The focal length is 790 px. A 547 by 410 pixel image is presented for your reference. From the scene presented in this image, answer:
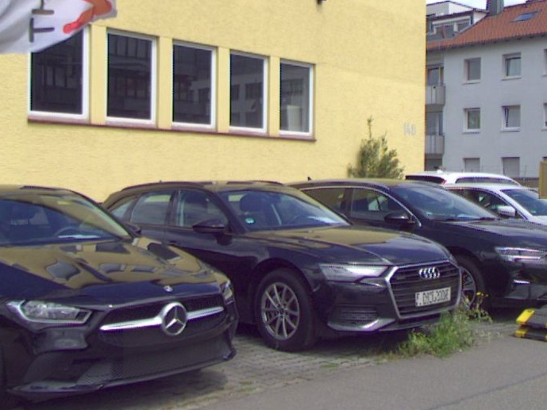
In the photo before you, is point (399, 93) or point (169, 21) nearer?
point (169, 21)

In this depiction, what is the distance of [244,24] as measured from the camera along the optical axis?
645 inches

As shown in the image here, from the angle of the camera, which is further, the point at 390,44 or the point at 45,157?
the point at 390,44

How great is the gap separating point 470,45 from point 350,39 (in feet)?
90.7

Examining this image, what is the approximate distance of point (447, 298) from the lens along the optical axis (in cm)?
704

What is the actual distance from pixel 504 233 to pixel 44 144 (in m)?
7.85

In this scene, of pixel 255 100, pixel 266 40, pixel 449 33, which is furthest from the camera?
pixel 449 33

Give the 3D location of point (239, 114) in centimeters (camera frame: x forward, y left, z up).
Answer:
(2000, 87, 221)

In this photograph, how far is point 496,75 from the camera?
43.6 meters

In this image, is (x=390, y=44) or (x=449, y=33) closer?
(x=390, y=44)

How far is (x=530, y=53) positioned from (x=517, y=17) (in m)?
6.07

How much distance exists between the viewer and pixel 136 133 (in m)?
14.4

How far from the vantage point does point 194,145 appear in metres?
15.5

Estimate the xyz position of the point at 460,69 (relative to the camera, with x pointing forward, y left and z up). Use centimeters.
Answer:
(4518, -1048, 741)

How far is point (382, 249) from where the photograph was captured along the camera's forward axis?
21.7 feet

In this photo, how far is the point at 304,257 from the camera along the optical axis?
6.58 meters

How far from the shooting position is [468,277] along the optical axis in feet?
23.7

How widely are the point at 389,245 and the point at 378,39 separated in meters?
13.9

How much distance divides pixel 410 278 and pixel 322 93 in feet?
40.0

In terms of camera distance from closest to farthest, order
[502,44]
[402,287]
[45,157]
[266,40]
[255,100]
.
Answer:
[402,287] → [45,157] → [266,40] → [255,100] → [502,44]

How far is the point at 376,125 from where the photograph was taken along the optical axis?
785 inches

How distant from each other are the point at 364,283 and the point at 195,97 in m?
15.4

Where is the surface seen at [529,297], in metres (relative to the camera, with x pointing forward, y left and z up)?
(8.25, -2.60, -0.91)
